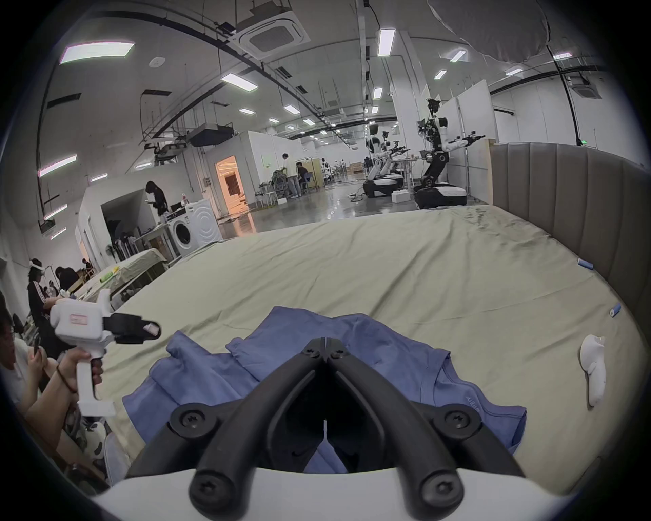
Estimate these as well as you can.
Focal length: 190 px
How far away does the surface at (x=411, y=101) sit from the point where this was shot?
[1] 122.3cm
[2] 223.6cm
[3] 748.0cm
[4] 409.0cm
4
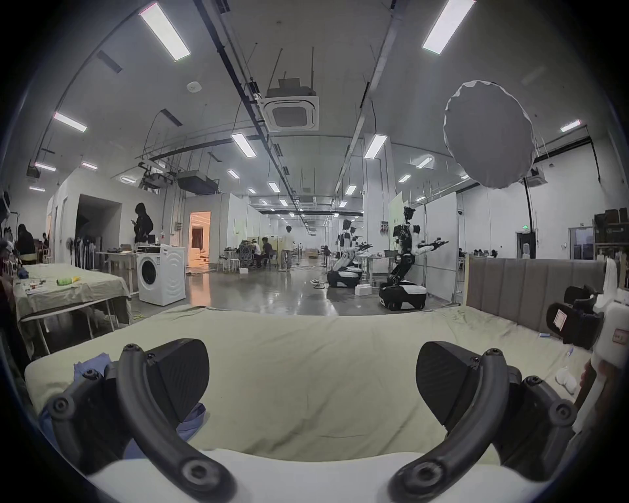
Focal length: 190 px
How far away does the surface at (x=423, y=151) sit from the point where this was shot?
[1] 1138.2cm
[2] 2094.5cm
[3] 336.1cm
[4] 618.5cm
4
